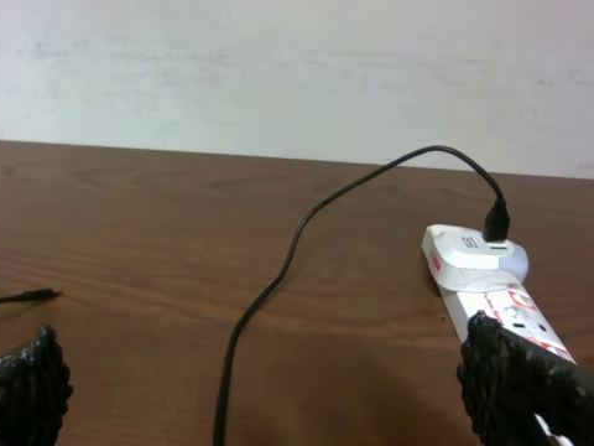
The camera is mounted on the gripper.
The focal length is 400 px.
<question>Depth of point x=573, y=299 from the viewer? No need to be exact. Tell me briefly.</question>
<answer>About 38 centimetres.</answer>
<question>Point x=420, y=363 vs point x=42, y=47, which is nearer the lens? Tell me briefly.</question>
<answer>Going with point x=420, y=363.</answer>
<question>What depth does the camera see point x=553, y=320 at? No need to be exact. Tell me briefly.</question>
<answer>About 36 centimetres from the camera.</answer>
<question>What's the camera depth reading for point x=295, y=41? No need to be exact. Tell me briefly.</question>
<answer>About 53 centimetres.</answer>
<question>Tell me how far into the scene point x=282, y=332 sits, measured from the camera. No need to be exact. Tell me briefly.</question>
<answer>Looks like 32 centimetres.</answer>
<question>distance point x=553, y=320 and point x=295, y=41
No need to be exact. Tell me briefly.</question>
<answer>Around 42 centimetres, point to point.</answer>
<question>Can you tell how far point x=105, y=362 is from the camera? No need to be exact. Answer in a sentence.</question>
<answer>I'd estimate 28 centimetres.</answer>
